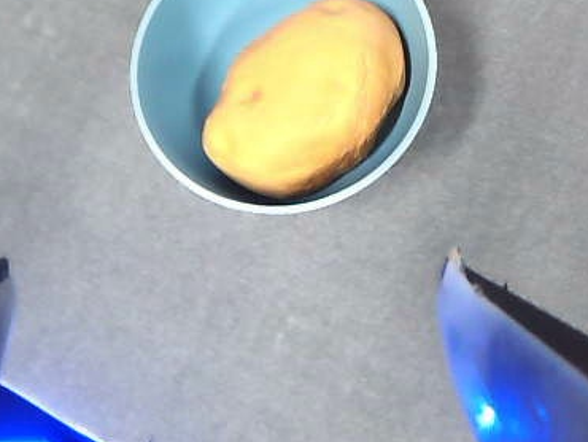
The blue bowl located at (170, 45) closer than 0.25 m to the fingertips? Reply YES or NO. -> YES
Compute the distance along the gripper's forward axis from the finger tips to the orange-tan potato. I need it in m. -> That'd be 0.147 m.
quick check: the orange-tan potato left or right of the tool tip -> Pretty sure it's right.
